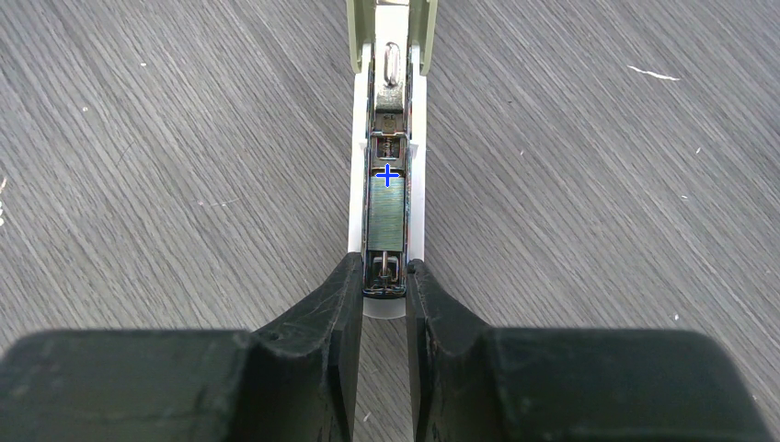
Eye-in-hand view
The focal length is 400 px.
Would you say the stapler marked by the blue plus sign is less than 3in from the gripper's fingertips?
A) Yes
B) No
A
